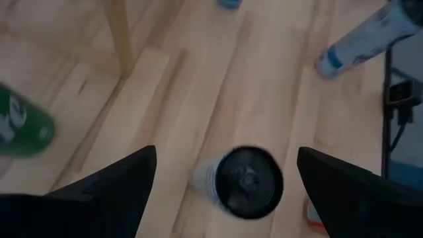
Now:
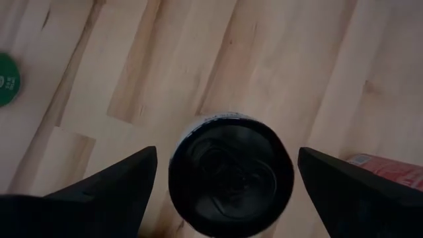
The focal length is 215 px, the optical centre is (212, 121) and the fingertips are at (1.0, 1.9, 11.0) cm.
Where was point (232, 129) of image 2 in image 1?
[244, 153]
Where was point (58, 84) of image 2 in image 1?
[84, 136]
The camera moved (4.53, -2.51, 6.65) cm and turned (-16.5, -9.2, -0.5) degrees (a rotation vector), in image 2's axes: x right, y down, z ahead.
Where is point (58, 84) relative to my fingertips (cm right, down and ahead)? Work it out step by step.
In image 1: (84, 136)
Lens distortion: small
Without the rotation = (84, 136) rotated by (16.5, 9.2, 0.5) degrees = (125, 74)
Parallax in x = 125 - 58 = 67 px
Pixels from centre = 125 - 212 = -87 px
Depth = (focal length · move right - pixels from centre · move ahead) / parallax = (215 · 4.53 - (-87) · 6.65) / 67 = (973.95 - (-578.55)) / 67 = 1552.5 / 67 = 23.2 cm
Right of the camera ≈ -16.9 cm
Down from the camera ≈ -4.0 cm
Offset = (right, down, depth) - fingertips = (-16.9, -4.0, 23.2) - (1.0, 1.9, 11.0) = (-17.9, -5.9, 12.2) cm
If I closed now, would that point be between the fingertips? no
